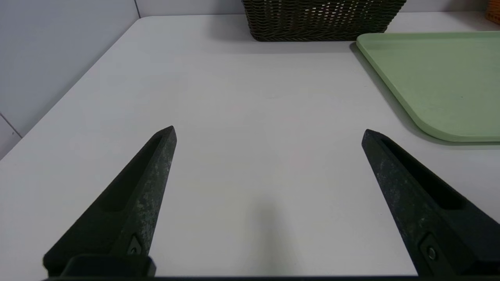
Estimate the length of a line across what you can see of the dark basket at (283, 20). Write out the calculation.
Real span ≈ 24.1 cm
Edge pixels: (247, 20), (391, 20)
Span in pixels = 391 - 247 = 144 px
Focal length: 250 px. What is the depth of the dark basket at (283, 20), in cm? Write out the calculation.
Depth = focal length * real span / span in pixels = 250 * 24.1 / 144 = 41.8 cm
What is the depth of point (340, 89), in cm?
32.7
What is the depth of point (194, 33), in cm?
48.9
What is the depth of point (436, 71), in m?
0.352
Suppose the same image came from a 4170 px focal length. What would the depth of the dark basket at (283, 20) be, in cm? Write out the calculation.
Depth = focal length * real span / span in pixels = 4170 * 24.1 / 144 = 697.9 cm
